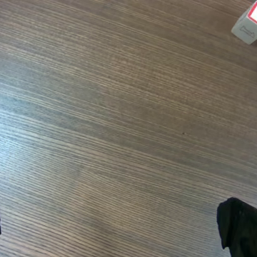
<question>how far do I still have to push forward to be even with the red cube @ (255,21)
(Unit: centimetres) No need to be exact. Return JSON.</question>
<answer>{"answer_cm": 22}</answer>
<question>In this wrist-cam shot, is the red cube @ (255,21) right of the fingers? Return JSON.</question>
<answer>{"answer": true}</answer>
